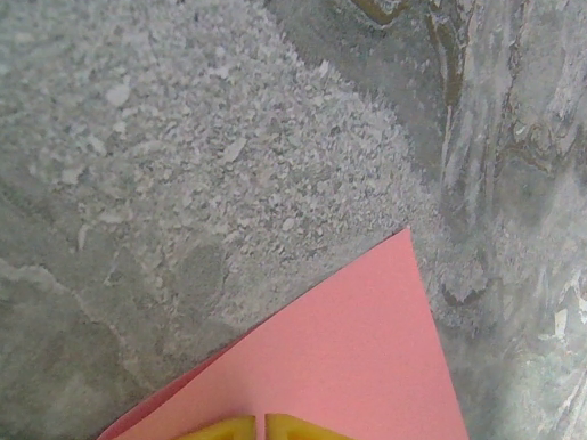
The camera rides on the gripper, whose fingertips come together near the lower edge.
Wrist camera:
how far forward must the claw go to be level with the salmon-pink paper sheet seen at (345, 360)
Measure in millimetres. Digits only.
25
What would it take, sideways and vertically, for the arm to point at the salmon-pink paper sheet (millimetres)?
right by 22, then up by 2
